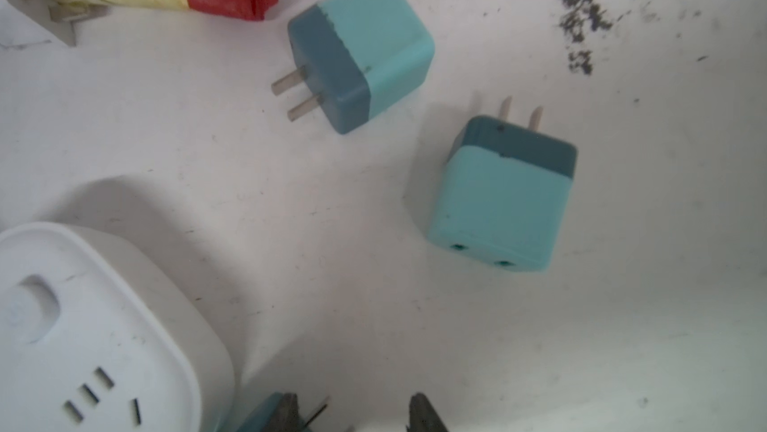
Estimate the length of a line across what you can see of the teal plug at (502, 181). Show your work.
Real size ≈ 4.3 cm
Edge pixels: (446, 165), (567, 200)
Size in the image = √((567 − 446)² + (200 − 165)²) = 126 px
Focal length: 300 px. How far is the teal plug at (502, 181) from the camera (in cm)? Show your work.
Distance = focal length × real size / size in the image = 300 × 4.3 / 126 = 10.2 cm
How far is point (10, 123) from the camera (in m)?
0.14
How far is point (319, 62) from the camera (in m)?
0.11
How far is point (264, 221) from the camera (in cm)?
13.0
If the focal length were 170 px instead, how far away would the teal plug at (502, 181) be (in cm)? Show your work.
Distance = focal length × real size / size in the image = 170 × 4.3 / 126 = 5.8 cm
